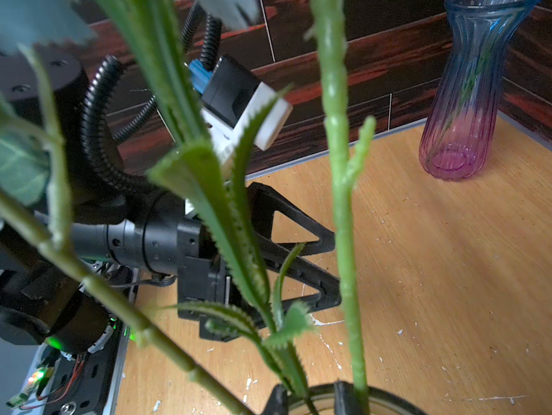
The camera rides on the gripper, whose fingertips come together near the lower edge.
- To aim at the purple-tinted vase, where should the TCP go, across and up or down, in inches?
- Right 7.9 inches; up 6.2 inches
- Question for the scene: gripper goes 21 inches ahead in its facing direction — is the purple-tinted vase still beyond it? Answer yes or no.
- No
